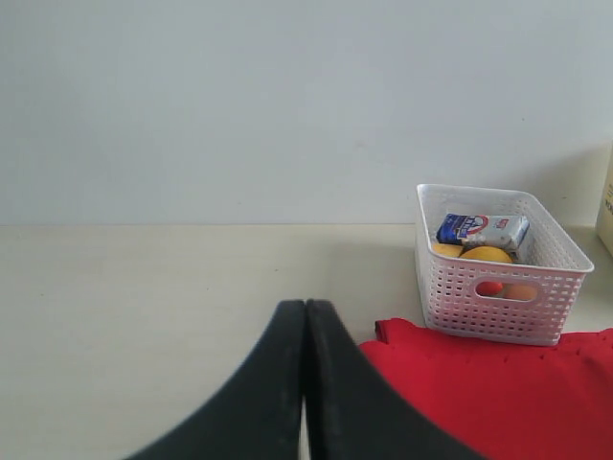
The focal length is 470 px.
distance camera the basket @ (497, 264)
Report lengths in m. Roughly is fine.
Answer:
0.43 m
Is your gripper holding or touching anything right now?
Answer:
No, your gripper doesn't appear to be holding anything.
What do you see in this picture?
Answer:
A white plastic basket holding a blue and white package and some round orange, yellow and red items stands on a pale table beside a bright red cloth, with a dark pointed shape in the foreground.
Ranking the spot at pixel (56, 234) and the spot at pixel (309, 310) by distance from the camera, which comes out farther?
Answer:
The spot at pixel (56, 234)
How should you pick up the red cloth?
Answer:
Pinch a loose fold and lift gently.
